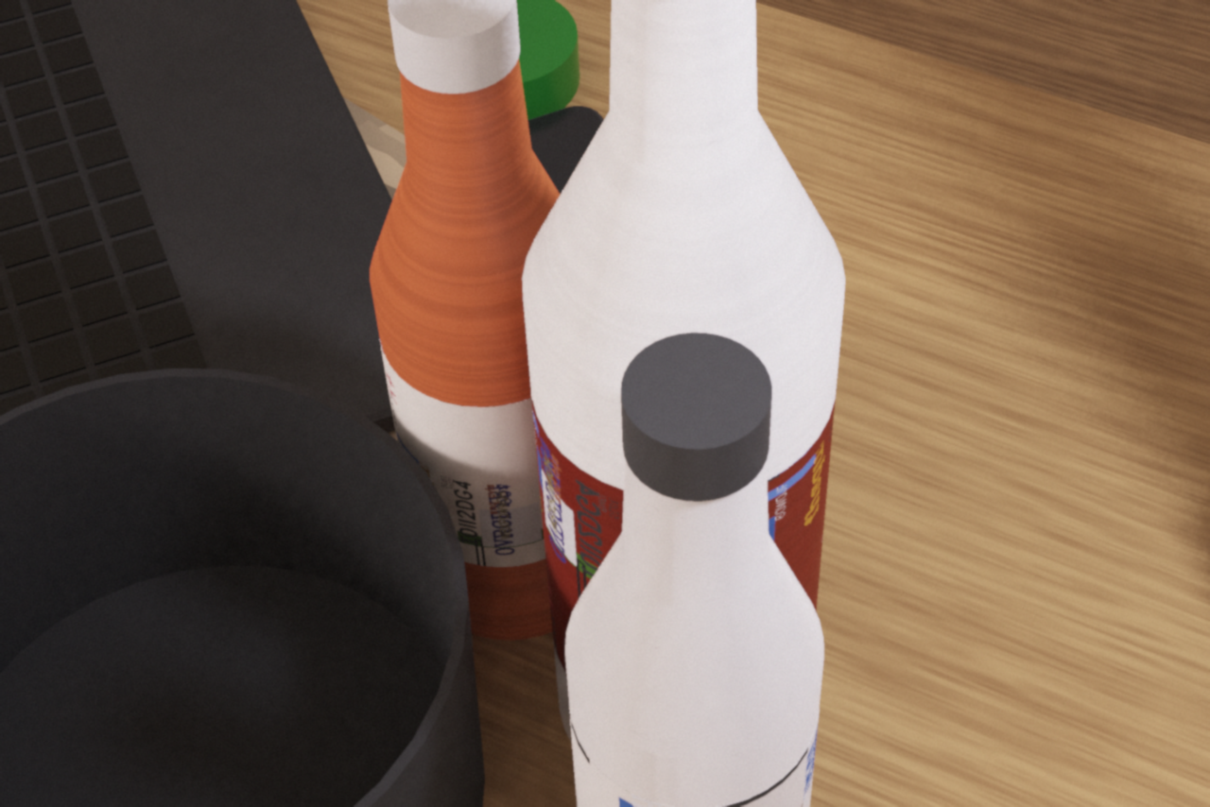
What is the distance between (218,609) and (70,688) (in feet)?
0.166

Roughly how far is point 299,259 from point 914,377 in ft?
0.720

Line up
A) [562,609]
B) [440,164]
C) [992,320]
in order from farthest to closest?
[992,320]
[562,609]
[440,164]

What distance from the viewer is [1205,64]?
82.55 inches

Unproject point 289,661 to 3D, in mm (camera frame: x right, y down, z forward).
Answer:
(-97, 79, 641)

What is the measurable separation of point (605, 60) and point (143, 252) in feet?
0.653

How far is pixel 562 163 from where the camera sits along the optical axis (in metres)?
0.769

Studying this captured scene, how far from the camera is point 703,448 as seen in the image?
0.402 meters

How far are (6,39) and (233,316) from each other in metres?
0.181

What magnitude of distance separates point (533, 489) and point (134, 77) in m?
0.303

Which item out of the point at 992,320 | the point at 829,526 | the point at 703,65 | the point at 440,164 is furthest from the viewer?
the point at 992,320

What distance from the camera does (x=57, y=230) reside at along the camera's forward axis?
74.9 cm

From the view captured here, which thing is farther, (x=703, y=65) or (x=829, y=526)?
(x=829, y=526)

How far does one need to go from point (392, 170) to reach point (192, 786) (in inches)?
10.40

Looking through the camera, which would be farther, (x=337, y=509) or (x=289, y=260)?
(x=289, y=260)

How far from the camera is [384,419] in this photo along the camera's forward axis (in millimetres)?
694

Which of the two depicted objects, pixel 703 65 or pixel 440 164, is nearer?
pixel 703 65

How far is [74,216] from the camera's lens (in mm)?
753

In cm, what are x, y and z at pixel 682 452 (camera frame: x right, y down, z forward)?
(1.5, 0.9, 40.3)

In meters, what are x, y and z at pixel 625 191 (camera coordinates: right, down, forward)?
(0.004, -0.046, 0.449)

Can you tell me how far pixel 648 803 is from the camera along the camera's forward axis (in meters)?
0.485

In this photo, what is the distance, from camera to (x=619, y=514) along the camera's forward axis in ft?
1.660

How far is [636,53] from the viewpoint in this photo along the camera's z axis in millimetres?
423
